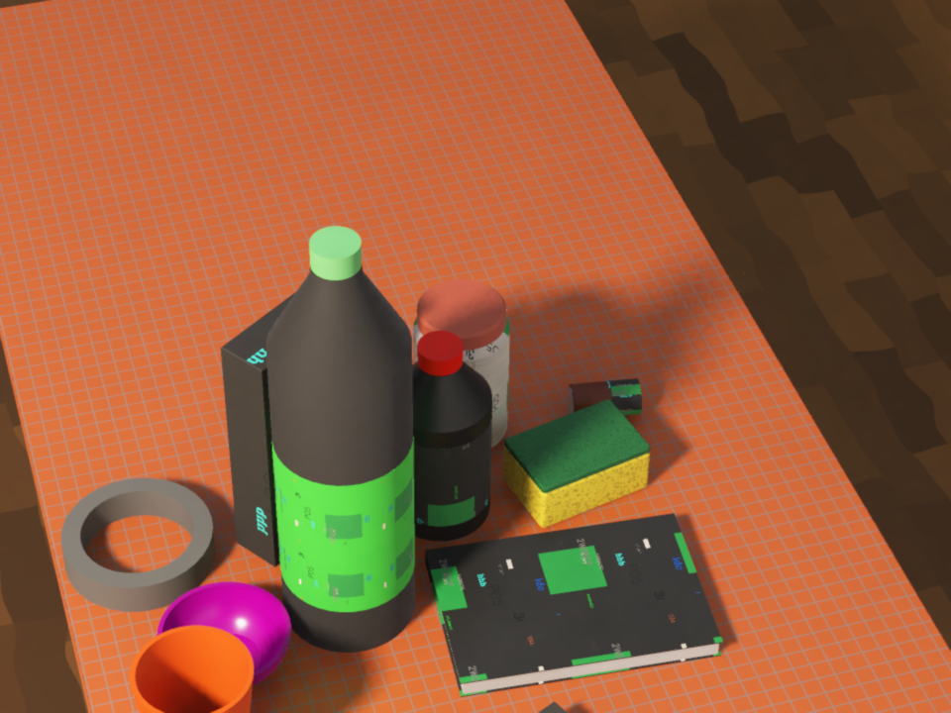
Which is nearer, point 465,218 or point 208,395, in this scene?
point 208,395

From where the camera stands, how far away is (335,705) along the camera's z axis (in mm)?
1504

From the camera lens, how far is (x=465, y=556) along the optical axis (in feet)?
5.193

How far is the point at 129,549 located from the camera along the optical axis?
1603mm

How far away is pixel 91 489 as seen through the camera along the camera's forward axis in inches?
64.76

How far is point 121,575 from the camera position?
1553mm

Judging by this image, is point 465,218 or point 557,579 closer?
point 557,579

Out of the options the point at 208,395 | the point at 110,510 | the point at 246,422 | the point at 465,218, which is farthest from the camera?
the point at 465,218

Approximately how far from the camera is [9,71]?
2.014m

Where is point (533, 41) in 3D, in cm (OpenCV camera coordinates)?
(5.1, -27.6, 205.6)

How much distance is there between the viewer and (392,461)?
4.719 feet

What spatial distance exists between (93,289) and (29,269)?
2.26 inches

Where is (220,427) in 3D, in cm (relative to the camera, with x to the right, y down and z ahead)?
(-18.4, 5.1, 169.3)

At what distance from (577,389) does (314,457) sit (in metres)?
0.320

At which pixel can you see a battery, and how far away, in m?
(607,390), 1.688 m

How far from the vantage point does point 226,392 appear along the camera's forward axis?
1.511 metres

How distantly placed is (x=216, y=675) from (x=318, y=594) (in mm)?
96

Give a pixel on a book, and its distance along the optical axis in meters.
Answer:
(571, 604), 1.551 meters

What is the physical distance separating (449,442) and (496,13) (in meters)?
0.650
